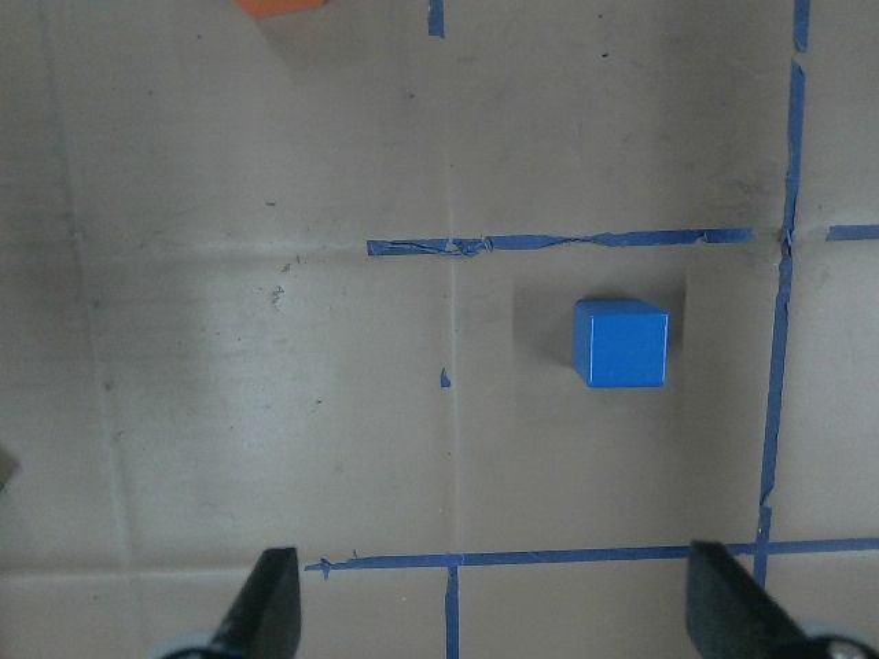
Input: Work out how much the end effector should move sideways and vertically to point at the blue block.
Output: right by 10.0 centimetres and up by 2.7 centimetres
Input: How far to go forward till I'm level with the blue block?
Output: ~24.5 centimetres
